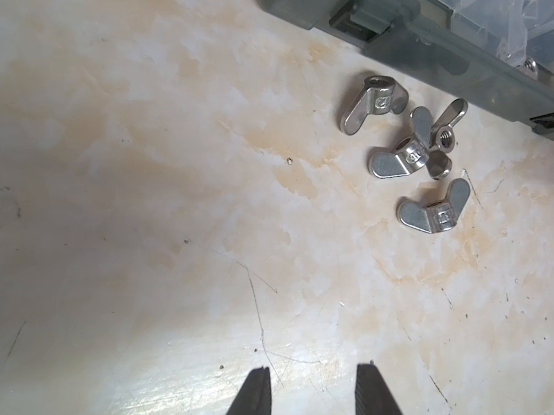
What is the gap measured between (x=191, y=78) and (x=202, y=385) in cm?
13.6

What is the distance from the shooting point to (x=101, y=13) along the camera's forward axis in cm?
14.9

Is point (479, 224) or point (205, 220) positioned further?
point (479, 224)

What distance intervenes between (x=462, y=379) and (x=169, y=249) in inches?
8.63

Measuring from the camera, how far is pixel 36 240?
138 millimetres

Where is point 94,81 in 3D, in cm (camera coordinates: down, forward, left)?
(-5.0, 14.7, 7.6)

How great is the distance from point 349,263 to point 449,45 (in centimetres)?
12.6

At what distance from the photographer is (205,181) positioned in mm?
163

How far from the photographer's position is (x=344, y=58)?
19.7cm

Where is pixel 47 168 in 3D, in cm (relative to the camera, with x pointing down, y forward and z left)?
(-1.5, 14.0, 9.0)

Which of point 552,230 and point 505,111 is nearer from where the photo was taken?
point 505,111

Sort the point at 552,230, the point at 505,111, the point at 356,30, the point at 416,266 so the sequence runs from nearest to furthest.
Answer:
the point at 356,30
the point at 416,266
the point at 505,111
the point at 552,230

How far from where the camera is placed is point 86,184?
145 mm

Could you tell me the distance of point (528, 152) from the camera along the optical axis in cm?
27.0

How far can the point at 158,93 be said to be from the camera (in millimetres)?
157

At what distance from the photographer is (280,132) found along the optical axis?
0.180 m

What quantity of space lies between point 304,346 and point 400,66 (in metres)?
0.168

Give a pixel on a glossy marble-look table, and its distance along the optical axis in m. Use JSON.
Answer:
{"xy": [87, 224], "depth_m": 0.145}
